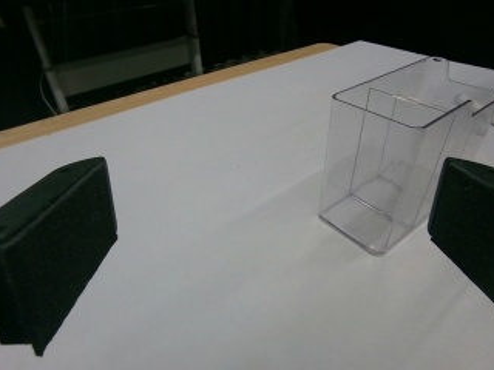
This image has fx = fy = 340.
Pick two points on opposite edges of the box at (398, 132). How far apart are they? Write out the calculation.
Real span: about 16.4 cm
Endpoints: (333, 226), (448, 61)
Apparent span = sqrt((448 - 333)^2 + (226 - 61)^2) = 201 px
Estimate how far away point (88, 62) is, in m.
1.630
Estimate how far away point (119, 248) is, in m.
0.253
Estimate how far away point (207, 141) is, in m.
0.381
